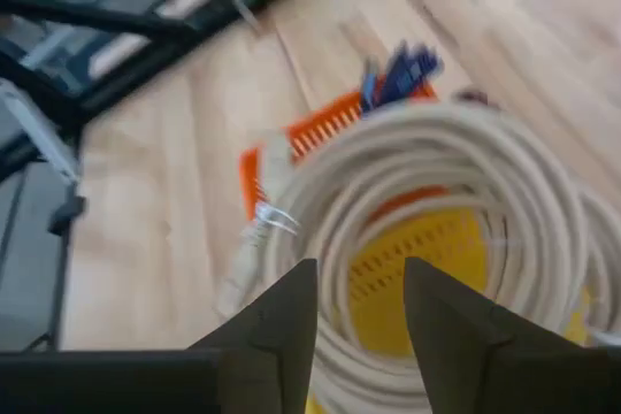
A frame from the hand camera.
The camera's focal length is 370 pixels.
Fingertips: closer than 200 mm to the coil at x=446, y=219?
Yes
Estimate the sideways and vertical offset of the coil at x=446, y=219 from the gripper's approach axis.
Right 55 mm, then down 21 mm
